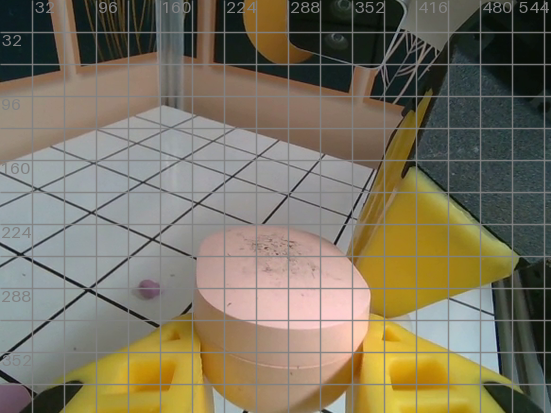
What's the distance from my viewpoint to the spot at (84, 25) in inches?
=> 24.7
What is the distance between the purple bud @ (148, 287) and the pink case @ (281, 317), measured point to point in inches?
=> 13.4
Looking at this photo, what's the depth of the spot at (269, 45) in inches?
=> 29.8
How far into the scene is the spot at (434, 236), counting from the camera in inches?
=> 3.6
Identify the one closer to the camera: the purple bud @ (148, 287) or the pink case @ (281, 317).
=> pink case
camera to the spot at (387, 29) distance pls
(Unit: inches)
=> 5.2
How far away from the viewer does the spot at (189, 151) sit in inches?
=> 26.4
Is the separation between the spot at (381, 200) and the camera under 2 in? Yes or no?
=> No.
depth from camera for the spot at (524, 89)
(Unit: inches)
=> 3.8
